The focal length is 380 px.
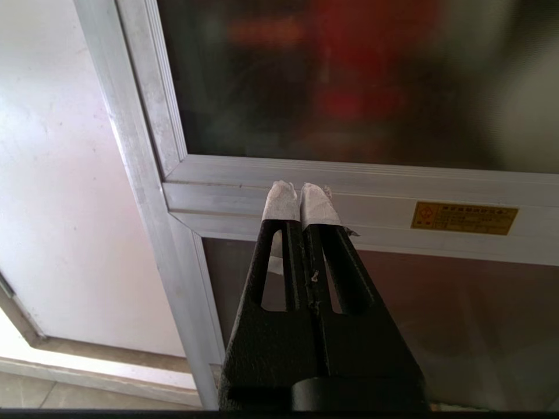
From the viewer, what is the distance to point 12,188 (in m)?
0.72

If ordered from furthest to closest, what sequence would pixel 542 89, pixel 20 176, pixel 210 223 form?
pixel 20 176
pixel 210 223
pixel 542 89

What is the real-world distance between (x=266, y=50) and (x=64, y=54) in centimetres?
39.6

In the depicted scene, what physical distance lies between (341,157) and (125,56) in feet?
0.65

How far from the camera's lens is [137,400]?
43.93 inches

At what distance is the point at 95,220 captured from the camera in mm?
734

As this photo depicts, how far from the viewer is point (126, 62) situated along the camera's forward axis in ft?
0.98

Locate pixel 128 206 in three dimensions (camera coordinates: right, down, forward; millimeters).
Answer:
(-282, -6, 695)

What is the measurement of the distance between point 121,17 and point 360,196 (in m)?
0.24

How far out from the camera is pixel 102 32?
28.5 cm

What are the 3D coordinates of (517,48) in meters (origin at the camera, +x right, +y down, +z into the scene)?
(0.166, -0.112, 0.267)

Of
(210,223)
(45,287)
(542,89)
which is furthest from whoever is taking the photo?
(45,287)

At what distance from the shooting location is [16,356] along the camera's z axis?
1.12m

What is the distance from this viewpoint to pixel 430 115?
30.5cm

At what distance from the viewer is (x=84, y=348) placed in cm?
105.2

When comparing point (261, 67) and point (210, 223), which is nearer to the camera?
point (261, 67)

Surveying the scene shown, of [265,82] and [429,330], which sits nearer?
[265,82]

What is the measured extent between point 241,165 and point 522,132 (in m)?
0.23

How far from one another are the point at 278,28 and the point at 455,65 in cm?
13.4

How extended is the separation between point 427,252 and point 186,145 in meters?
0.25

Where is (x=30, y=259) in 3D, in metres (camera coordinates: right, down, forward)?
(-0.581, 0.117, 0.853)

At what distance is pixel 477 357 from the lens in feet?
1.50

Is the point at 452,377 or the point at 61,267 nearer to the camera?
the point at 452,377
